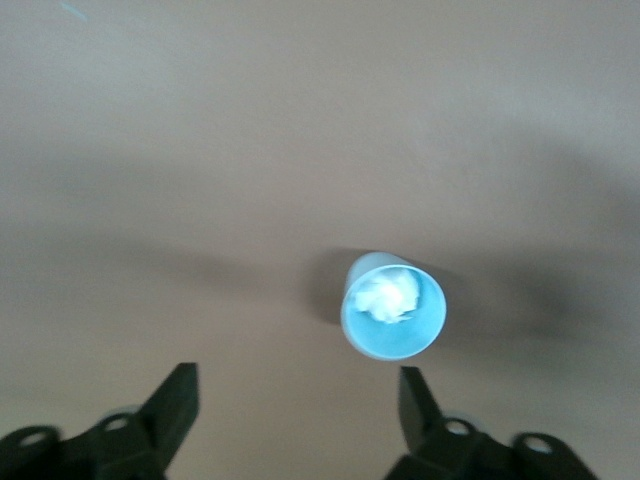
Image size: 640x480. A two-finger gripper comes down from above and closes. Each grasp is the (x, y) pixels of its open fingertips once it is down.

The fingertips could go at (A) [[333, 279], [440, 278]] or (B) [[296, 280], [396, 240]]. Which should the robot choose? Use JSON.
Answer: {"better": "A", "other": "slips"}

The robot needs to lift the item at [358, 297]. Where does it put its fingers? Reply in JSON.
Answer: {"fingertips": [[336, 311], [433, 270]]}

